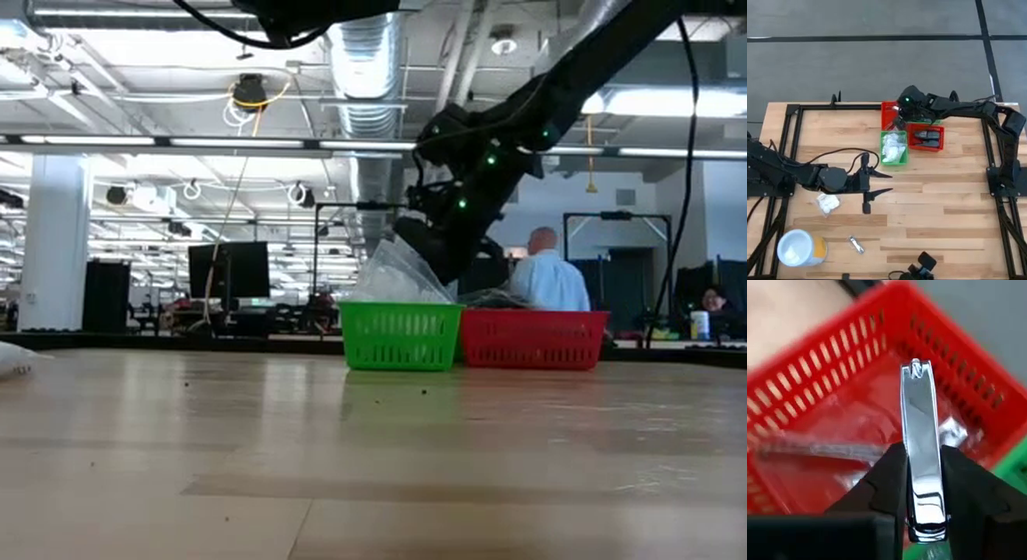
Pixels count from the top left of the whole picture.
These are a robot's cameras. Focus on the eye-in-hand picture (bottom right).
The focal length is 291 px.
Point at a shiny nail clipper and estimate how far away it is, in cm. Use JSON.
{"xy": [919, 453], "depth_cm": 9.6}
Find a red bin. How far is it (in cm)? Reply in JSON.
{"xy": [984, 391], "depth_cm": 16.7}
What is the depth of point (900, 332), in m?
0.194
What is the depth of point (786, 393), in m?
0.166
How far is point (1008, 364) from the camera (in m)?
1.206
